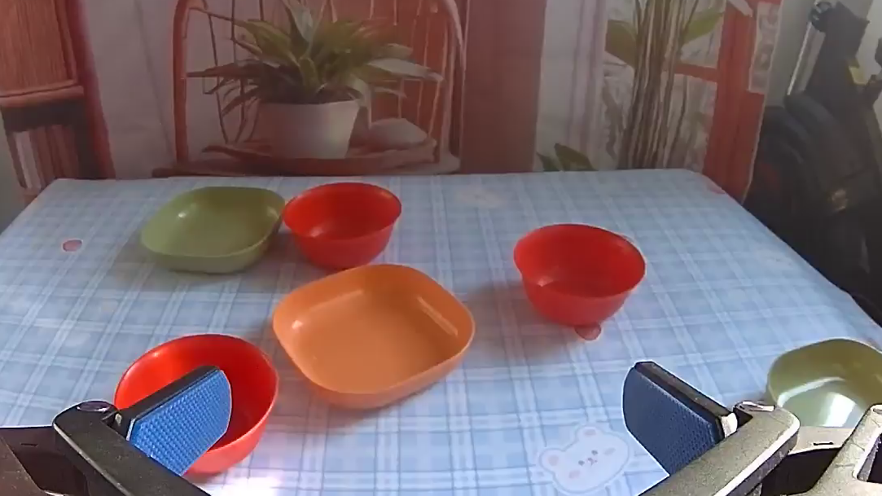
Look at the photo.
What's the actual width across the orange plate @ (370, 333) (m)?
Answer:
0.142 m
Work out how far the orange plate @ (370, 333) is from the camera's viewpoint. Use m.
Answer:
0.502 m
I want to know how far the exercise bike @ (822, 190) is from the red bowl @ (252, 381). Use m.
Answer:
0.898 m
